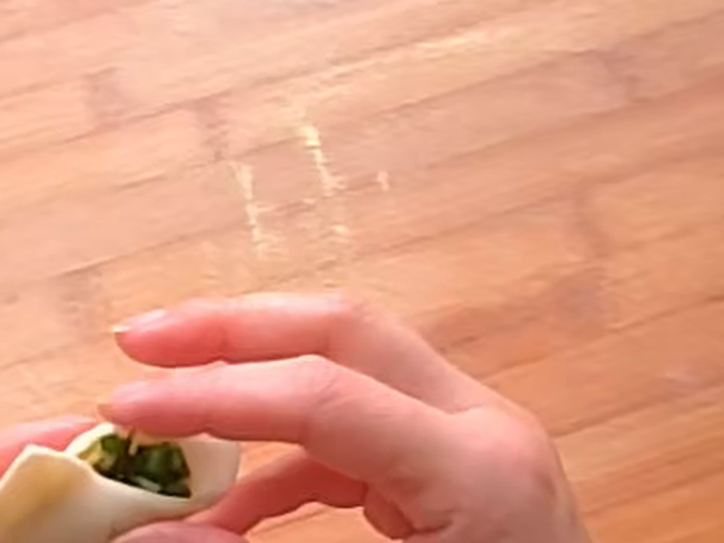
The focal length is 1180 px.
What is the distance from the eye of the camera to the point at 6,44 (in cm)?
36.5

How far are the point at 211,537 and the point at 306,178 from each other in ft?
0.48

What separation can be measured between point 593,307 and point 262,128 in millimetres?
109

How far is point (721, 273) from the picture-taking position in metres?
0.34

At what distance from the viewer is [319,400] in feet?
0.71

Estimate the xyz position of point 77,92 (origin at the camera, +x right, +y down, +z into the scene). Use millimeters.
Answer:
(-87, -55, 356)

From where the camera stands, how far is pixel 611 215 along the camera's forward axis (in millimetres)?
344

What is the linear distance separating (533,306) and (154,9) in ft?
0.50

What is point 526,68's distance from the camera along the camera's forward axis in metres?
0.36

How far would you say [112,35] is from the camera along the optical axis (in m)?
0.37

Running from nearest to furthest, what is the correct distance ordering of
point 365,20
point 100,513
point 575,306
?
point 100,513, point 575,306, point 365,20

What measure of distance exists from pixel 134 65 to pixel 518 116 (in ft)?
0.39

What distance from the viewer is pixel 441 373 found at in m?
0.24

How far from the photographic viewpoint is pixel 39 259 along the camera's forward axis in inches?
13.01

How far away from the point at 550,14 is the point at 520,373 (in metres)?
0.12

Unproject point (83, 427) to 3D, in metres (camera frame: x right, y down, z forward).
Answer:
(-0.055, 0.031, 0.230)

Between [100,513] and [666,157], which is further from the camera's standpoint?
[666,157]

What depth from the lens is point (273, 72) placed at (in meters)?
0.36

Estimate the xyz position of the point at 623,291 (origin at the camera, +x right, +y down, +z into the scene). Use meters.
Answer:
(0.072, 0.005, 0.332)

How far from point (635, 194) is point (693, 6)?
7.0 centimetres

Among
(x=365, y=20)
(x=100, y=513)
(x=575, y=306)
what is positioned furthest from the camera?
(x=365, y=20)
